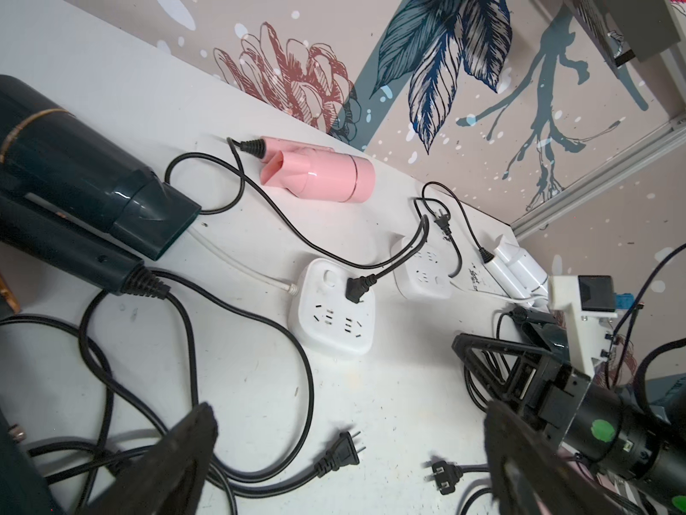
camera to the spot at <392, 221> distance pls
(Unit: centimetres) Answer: 51.9 centimetres
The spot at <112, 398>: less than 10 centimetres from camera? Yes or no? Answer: No
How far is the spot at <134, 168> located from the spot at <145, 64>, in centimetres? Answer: 23.3 centimetres
